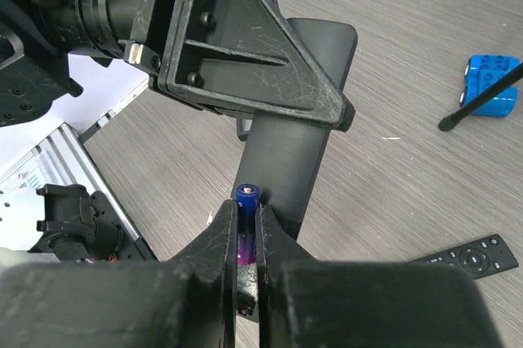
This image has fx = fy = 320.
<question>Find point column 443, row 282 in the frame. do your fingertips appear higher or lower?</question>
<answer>higher</answer>
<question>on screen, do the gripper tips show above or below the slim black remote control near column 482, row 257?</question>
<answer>above</answer>
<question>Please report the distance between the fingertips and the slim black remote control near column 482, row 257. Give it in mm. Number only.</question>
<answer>340</answer>
